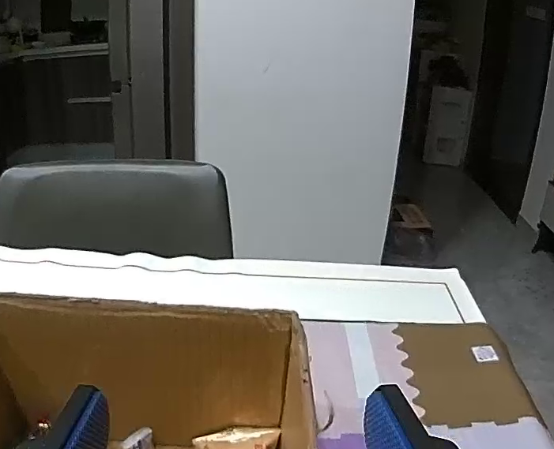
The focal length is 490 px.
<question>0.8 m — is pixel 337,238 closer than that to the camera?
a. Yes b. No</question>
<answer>b.</answer>
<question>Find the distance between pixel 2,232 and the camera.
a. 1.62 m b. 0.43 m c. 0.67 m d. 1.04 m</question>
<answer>c.</answer>
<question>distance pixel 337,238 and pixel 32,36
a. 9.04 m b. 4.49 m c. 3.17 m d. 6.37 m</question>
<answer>c.</answer>
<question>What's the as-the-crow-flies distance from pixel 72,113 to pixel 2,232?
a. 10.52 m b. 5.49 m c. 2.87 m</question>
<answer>c.</answer>
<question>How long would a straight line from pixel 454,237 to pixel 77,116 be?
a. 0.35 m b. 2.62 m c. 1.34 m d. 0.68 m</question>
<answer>b.</answer>
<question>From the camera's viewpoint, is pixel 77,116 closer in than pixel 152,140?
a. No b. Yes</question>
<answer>a.</answer>
